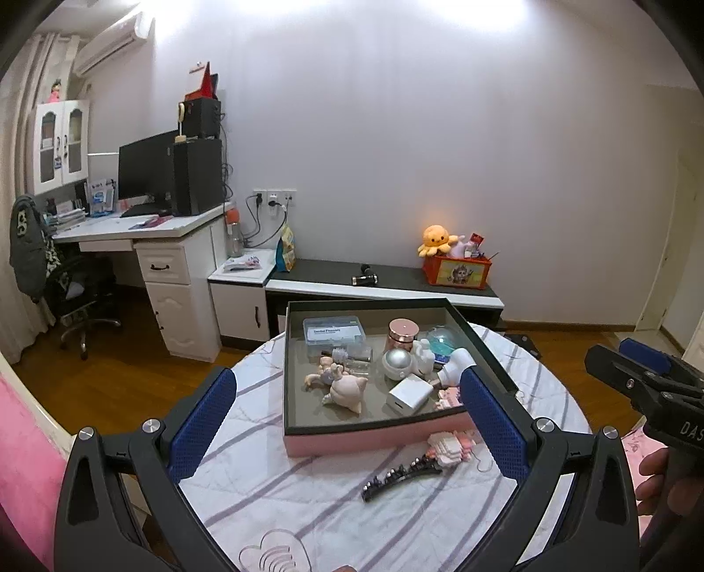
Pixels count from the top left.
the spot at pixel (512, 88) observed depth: 0.994 m
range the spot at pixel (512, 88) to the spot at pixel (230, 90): 1.581 m
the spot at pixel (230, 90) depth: 1.101 m
